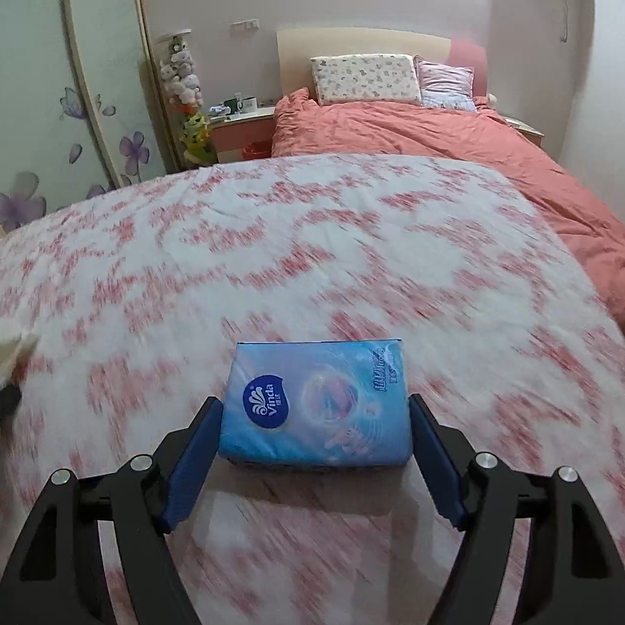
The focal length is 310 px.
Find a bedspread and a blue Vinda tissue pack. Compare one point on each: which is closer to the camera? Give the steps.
Bedspread: pixel (141, 287), depth ≈ 19.1 cm
Blue Vinda tissue pack: pixel (301, 403), depth ≈ 10.3 cm
Depths: 10.3 < 19.1
Answer: blue Vinda tissue pack
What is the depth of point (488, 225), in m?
0.221
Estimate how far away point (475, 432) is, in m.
0.120
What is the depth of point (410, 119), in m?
1.295
